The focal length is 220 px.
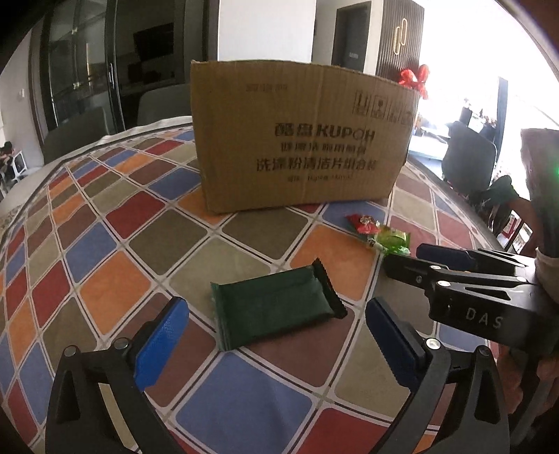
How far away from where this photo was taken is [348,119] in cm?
16.7

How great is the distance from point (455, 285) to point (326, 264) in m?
0.118

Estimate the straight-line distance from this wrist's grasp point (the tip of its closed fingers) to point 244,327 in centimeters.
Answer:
3.3

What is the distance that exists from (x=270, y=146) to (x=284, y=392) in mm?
189

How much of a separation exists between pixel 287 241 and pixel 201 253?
8.1 cm

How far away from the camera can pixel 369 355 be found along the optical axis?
0.128 metres

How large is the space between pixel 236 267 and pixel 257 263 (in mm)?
18

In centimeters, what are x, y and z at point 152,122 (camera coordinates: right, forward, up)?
(-39.9, 53.3, 37.0)

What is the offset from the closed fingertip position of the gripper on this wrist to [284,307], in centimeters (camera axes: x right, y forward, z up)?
(0.6, 1.4, -1.4)

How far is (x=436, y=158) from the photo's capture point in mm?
2313

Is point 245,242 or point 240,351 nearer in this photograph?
point 240,351

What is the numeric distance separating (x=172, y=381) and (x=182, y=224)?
0.504 ft

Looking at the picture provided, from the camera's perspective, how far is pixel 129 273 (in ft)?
0.533

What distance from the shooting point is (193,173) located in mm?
285

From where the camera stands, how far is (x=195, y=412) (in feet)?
0.310

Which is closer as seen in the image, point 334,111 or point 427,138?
point 334,111

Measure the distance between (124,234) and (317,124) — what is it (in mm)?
227

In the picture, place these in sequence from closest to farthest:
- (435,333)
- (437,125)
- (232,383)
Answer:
(232,383) < (435,333) < (437,125)

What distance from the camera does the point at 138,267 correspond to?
169 mm

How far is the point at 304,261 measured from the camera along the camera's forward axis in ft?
0.611

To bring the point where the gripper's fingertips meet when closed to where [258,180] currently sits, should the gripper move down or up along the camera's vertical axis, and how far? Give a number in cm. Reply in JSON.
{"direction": "up", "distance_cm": 8.9}

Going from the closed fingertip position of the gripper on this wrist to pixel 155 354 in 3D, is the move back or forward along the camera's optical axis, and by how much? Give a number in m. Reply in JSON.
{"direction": "back", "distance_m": 0.063}

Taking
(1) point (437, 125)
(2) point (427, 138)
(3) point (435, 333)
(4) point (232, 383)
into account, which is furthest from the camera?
(1) point (437, 125)

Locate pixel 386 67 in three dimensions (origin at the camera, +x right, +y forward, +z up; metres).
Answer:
(1.272, 1.648, 1.961)

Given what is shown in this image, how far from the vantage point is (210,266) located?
0.176 metres

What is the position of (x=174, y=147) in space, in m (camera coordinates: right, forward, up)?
(-0.200, 0.359, 0.175)

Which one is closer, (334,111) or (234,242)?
(334,111)
